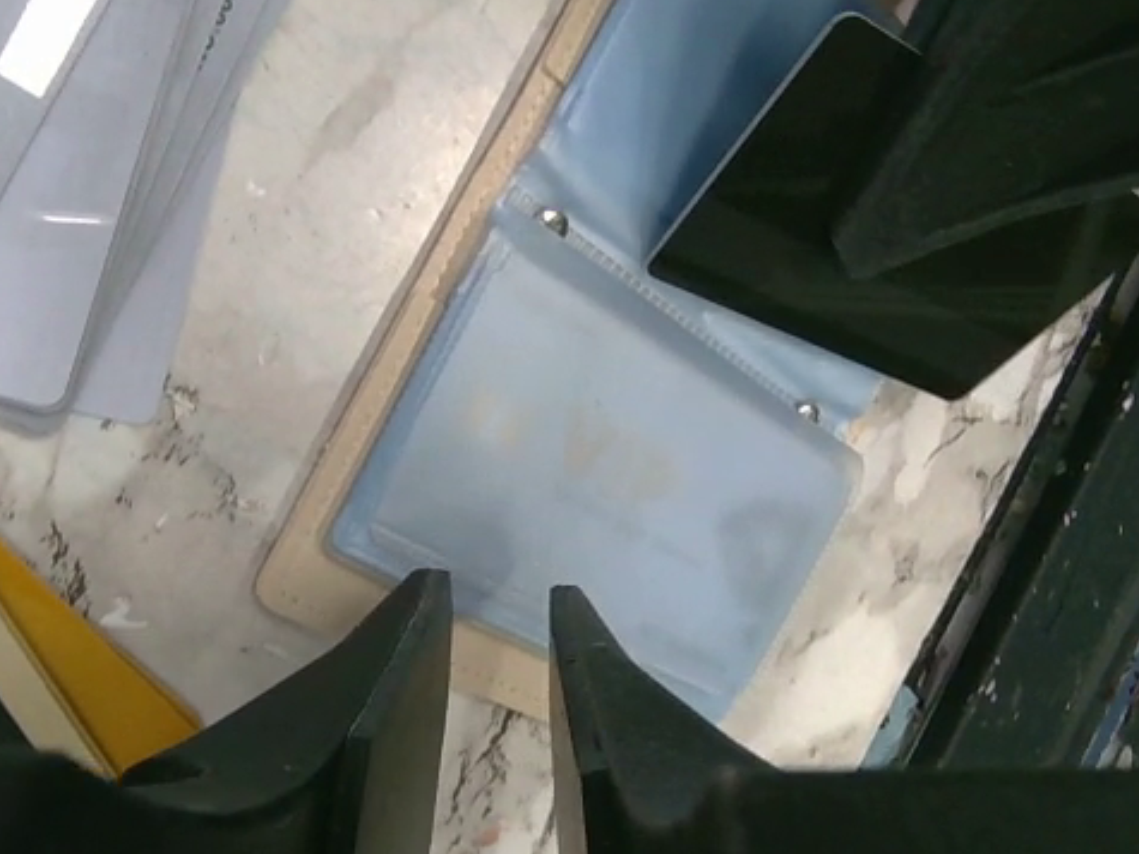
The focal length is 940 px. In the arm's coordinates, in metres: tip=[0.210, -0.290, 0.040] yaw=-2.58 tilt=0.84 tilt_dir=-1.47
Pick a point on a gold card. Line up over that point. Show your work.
Gold card: at (46, 648)
Going straight down, the gripper lands at: (441, 579)
Error right in the picture ≈ -0.064 m
Error up in the picture ≈ -0.004 m
Picture right, in the arm's axes = (cos(yaw), sin(yaw)) = (cos(-2.58), sin(-2.58)) = (-0.846, -0.533)
Picture up, in the arm's axes = (-sin(yaw), cos(yaw)) = (0.533, -0.846)
Move = error right × picture right + error up × picture up = -0.064 × (-0.846, -0.533) + (-0.004) × (0.533, -0.846) = (0.052, 0.037) m
New position = tip + move = (0.210, -0.290) + (0.052, 0.037) = (0.262, -0.253) m
Distance to move = √(0.052² + 0.037²) = 0.064 m
Lined up before moving (within 0.02 m)? 0.064 ≥ 0.02, so no
